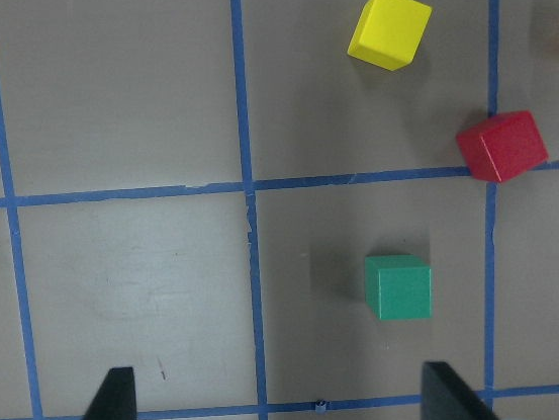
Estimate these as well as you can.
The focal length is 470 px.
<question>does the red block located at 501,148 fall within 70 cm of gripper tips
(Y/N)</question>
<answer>Y</answer>
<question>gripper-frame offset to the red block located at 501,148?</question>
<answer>21.8 cm to the right, 7.9 cm up and 26.5 cm forward</answer>
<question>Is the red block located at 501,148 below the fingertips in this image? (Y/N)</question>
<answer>N</answer>
